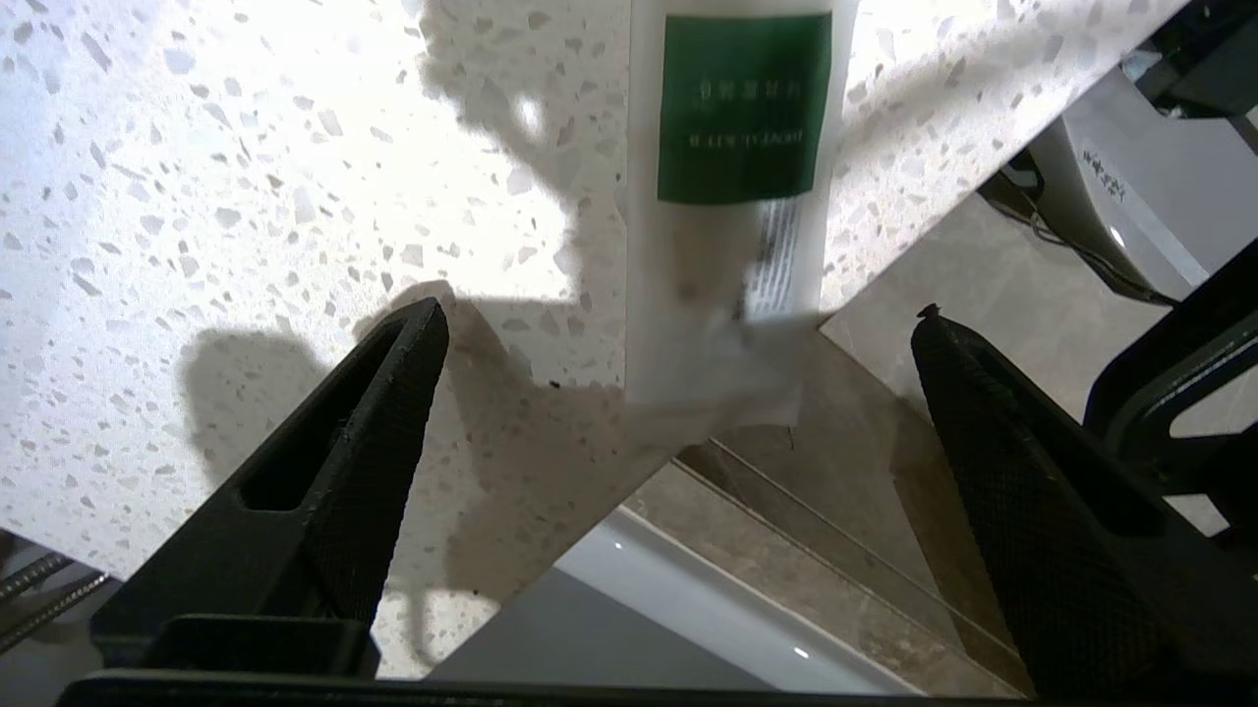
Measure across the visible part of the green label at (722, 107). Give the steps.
Real span ≈ 2.6 cm
Edge pixels: (662, 106), (824, 111)
Apparent span = √((824 − 662)² + (111 − 106)²) = 162 px
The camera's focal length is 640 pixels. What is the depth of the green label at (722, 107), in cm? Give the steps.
Depth = focal length × real span ÷ apparent span = 640 × 2.6 ÷ 162 = 10.3 cm
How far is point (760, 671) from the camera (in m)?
0.550
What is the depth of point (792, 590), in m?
0.529
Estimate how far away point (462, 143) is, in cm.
11.6
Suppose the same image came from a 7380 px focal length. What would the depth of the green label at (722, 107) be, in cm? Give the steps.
Depth = focal length × real span ÷ apparent span = 7380 × 2.6 ÷ 162 = 118.4 cm
